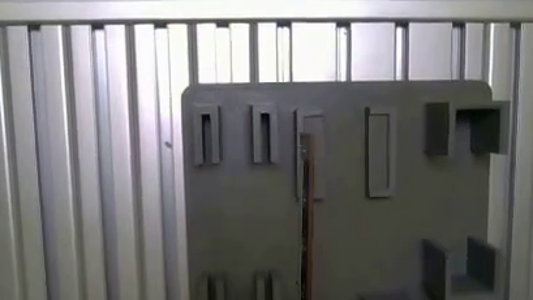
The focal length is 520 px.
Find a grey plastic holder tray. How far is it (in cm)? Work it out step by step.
Location: (402, 149)
Opposite edges: (188, 217), (487, 215)
Apparent size = sqrt((487 - 188)^2 + (217 - 215)^2) = 299 px
Real size ≈ 20.4 cm
Distance from the camera = focal length * real size / apparent size = 520 * 20.4 / 299 = 35.5 cm
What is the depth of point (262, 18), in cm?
33.3
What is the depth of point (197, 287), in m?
0.34
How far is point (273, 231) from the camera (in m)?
0.34
